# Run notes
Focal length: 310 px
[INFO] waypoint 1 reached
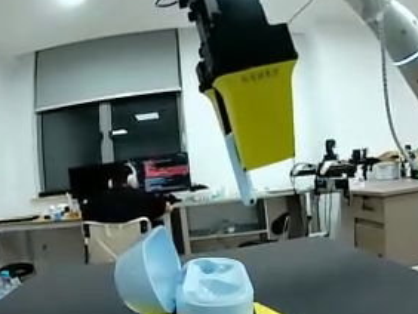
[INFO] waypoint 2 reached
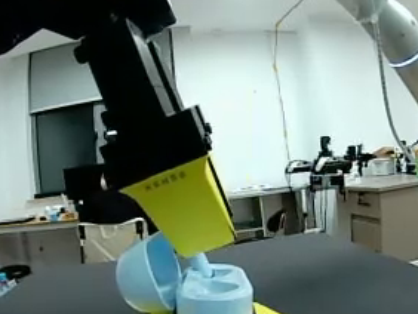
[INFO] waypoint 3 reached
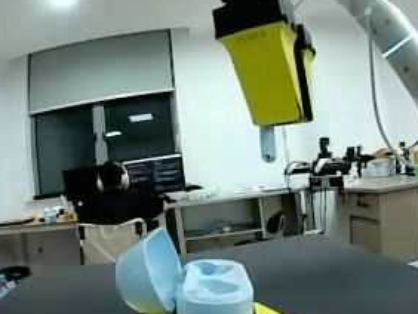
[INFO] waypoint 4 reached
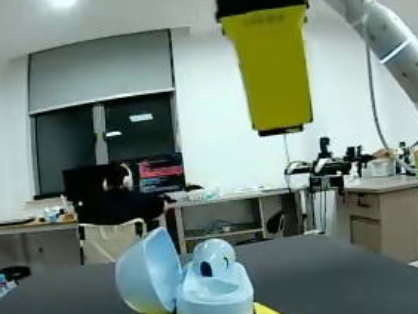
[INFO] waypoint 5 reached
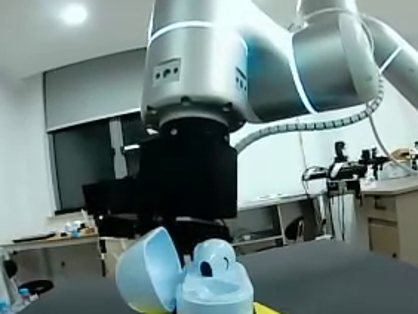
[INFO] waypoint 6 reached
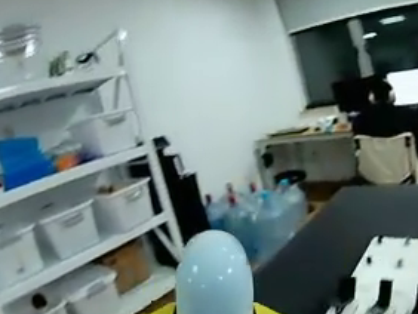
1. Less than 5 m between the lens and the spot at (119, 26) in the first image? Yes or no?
yes
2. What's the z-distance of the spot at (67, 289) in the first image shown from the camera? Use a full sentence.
The distance from the camera to the spot at (67, 289) in the first image shown is 0.48 m.
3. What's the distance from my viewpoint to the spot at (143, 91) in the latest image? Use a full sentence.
The z-distance from the camera to the spot at (143, 91) in the latest image is 2.25 m.
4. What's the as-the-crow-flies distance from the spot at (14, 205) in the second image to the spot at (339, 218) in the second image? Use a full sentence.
The straight-line distance between the spot at (14, 205) in the second image and the spot at (339, 218) in the second image is 2.86 m.
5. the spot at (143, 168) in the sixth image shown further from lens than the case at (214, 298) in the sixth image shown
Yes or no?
yes
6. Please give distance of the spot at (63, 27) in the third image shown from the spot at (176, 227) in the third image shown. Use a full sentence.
The spot at (63, 27) in the third image shown and the spot at (176, 227) in the third image shown are 2.07 m apart.
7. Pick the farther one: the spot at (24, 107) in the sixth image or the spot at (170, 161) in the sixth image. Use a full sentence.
Looking at the spot at (24, 107) in the sixth image and the spot at (170, 161) in the sixth image, the one further back is the spot at (170, 161) in the sixth image.
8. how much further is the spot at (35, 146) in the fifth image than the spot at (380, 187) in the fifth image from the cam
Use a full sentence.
The spot at (35, 146) in the fifth image is more remote from the camera than the spot at (380, 187) in the fifth image by 1.15 m.
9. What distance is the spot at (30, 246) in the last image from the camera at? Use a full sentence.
Seen from the camera, the spot at (30, 246) in the last image lies at a depth of 1.25 m.
